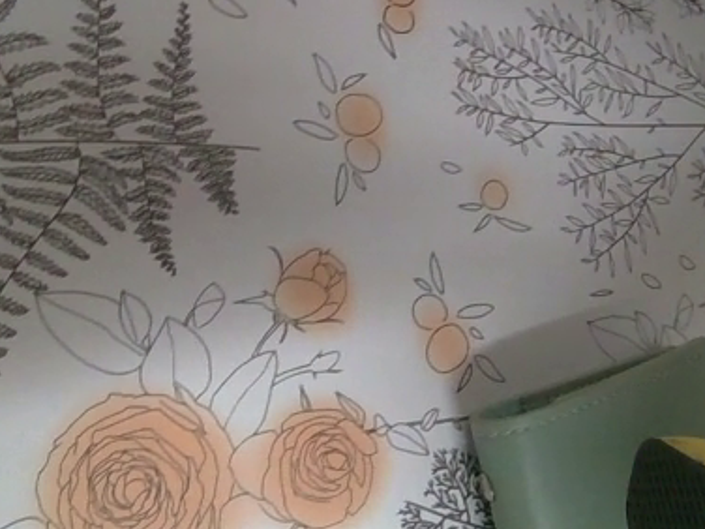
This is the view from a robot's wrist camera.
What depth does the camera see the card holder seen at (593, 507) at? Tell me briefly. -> It's 17.6 cm away.
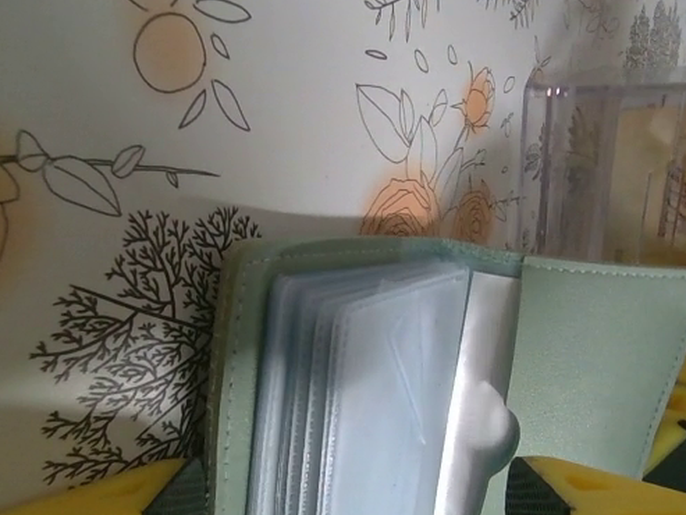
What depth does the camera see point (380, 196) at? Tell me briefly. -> It's 13.1 cm away.
